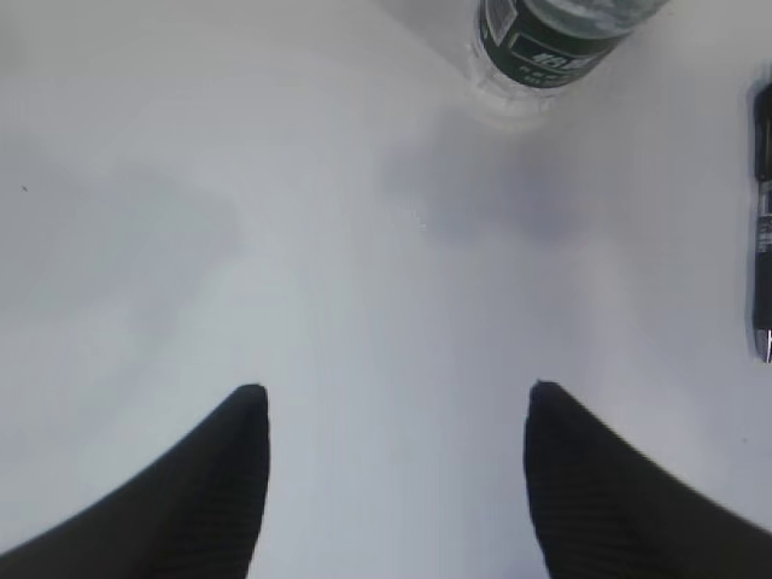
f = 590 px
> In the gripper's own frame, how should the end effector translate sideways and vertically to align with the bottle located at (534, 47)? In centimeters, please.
Move 5.1 centimeters right and 7.0 centimeters up.
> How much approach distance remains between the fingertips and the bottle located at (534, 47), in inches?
5.2 inches forward.
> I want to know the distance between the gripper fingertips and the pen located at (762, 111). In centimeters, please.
Estimated at 26.1 centimeters.
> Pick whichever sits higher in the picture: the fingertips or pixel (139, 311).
In the picture, pixel (139, 311) appears higher than the fingertips.
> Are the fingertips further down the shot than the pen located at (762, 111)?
Yes.
